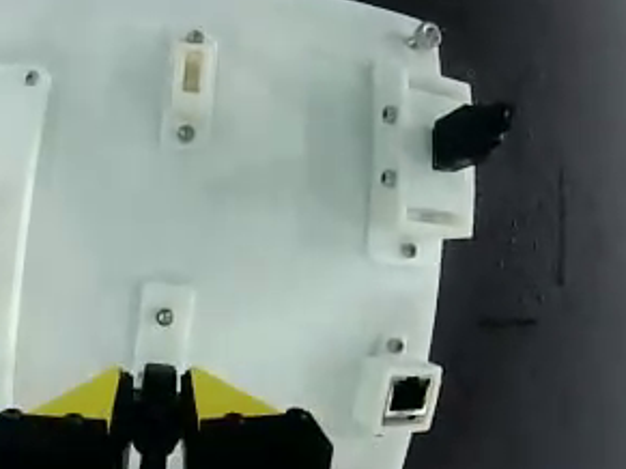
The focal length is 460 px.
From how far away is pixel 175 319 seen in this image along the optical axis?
12.9cm

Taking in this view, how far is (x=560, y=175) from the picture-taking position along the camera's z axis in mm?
198

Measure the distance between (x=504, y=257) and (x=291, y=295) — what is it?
0.10 meters

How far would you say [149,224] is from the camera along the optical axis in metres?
0.13

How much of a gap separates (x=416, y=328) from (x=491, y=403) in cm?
6.6

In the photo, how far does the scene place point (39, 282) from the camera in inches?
4.61

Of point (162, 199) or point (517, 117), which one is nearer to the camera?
point (162, 199)

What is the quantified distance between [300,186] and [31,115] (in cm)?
8.6

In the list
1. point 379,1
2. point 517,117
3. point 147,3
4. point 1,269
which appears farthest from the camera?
point 517,117

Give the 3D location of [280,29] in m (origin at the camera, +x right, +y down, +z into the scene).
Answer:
(-0.008, -0.070, 0.145)

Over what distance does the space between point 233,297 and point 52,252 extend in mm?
57

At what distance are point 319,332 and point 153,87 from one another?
0.308 ft

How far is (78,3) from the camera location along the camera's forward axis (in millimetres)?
122

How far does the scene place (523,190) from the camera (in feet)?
0.62

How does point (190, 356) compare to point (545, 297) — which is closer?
point (190, 356)

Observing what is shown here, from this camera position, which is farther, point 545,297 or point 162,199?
point 545,297

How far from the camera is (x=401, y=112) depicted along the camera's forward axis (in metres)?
0.14

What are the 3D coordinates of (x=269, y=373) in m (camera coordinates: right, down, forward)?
(-0.012, 0.044, 0.140)

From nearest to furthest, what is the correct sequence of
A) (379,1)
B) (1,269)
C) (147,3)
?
(1,269), (147,3), (379,1)

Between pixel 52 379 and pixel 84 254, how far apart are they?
0.135ft

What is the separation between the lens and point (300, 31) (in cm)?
14.7

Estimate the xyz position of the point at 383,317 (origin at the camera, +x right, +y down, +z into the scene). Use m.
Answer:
(0.025, 0.028, 0.153)

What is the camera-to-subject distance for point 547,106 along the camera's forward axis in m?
0.20
